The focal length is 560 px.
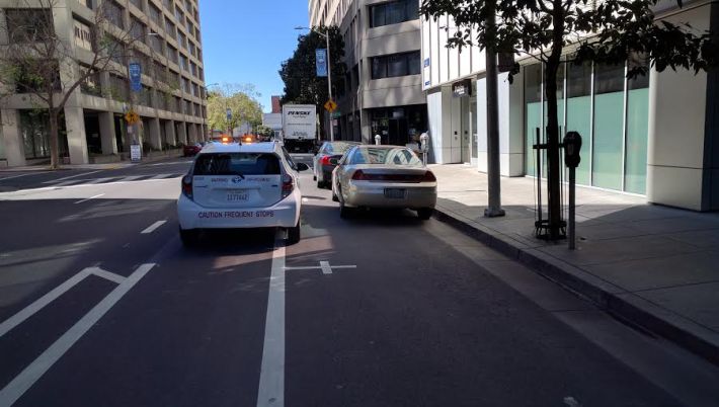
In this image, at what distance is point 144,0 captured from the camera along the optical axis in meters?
57.7

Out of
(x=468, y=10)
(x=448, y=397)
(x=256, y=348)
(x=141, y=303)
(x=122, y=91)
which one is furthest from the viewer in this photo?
(x=122, y=91)

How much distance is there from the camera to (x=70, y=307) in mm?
5688

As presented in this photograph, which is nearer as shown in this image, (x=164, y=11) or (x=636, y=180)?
(x=636, y=180)

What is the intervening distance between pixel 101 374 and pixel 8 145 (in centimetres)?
4148

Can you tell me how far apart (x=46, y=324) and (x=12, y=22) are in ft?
117

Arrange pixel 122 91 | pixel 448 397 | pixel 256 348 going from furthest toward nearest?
pixel 122 91 → pixel 256 348 → pixel 448 397

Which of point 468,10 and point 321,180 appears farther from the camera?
point 321,180

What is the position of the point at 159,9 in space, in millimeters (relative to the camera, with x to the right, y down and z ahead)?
(-23267, -22560, 65375)

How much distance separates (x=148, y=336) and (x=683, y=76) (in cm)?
942

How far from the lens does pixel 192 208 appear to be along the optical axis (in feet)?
27.0

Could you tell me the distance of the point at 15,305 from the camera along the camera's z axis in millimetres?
5809

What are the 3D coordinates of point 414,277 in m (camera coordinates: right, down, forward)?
(0.67, 0.90, 6.79)

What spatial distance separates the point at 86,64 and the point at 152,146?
1779 centimetres

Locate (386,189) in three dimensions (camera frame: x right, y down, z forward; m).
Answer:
(0.50, -0.25, 10.44)

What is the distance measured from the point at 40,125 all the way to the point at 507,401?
47.7m

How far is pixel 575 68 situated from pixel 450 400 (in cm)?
1210

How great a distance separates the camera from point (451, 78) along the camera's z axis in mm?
22094

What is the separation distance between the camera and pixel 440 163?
84.8ft

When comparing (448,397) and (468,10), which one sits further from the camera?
(468,10)

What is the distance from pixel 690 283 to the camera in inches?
223

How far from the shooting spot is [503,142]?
17391mm

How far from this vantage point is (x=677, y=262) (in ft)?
21.2
